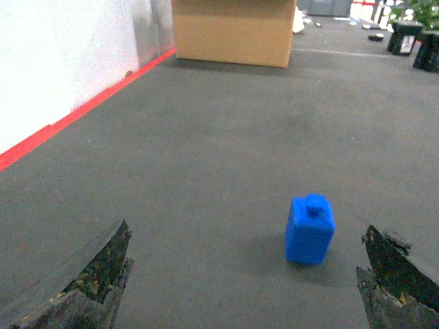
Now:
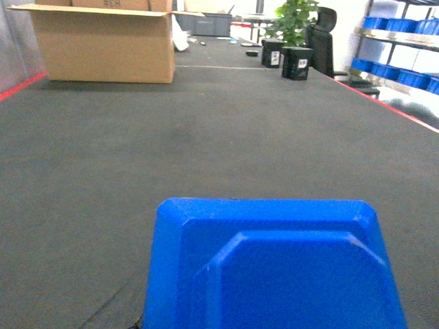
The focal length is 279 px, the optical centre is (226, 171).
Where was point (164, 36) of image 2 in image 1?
[288, 18]
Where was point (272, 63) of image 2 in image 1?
[402, 50]
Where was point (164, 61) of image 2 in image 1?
[285, 44]
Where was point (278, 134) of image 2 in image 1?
[408, 135]
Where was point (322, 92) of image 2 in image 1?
out of view
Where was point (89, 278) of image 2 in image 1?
[219, 246]
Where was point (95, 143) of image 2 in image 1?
[218, 121]
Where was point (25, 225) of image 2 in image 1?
[166, 187]
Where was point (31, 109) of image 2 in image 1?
[164, 84]
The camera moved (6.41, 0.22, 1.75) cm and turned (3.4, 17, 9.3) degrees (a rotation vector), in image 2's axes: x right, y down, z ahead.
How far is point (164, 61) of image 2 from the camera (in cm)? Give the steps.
Same point in image 1: (285, 44)
Lens distortion: small
Corrected for the turn = (285, 44) rotated by (-3.4, -17, -9.3) degrees = (182, 63)
Shift in x = 182 - 164 = 18 px
Pixels from centre = 182 - 226 = -44 px
Depth = (focal length * move right - pixels from centre * move ahead) / shift = (279 * 6.41 - (-44) * 1.75) / 18 = (1788.39 - (-77)) / 18 = 1865.39 / 18 = 103.6 cm
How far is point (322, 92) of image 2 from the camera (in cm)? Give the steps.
Same point in image 1: out of view, so can't triangulate
Estimated depth: about 111.8 cm
